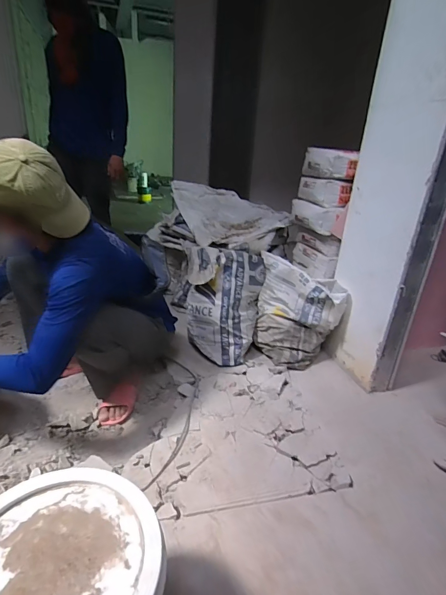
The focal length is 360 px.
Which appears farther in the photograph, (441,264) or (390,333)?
(441,264)

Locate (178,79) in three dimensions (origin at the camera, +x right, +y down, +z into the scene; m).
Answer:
(-0.311, -1.513, 2.470)

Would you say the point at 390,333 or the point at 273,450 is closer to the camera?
the point at 273,450

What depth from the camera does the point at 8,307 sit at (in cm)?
192.2

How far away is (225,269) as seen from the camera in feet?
4.820

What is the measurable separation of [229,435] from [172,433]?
0.606ft

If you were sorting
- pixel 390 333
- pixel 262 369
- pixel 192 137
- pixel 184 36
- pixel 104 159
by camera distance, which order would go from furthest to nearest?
pixel 192 137 → pixel 184 36 → pixel 104 159 → pixel 262 369 → pixel 390 333

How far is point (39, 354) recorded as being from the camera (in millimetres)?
891

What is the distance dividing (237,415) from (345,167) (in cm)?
102.2

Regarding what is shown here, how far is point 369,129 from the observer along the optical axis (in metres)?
1.313

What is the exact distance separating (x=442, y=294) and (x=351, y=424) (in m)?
0.837

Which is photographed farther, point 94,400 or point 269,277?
point 269,277

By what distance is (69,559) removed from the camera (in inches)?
20.29

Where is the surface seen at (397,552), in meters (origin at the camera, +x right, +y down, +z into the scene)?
(0.430, 0.626, 0.875)

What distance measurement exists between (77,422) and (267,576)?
0.729 m

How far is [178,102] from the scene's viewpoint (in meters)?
2.565

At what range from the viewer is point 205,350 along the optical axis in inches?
61.07

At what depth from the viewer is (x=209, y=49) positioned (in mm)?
2428

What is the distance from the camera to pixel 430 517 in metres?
0.996

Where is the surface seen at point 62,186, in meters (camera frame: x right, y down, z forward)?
(-0.395, -0.273, 0.875)

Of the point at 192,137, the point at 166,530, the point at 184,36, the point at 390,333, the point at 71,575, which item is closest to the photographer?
the point at 71,575

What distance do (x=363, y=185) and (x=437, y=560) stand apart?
1.177 m

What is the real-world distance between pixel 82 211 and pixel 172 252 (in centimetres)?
109.8
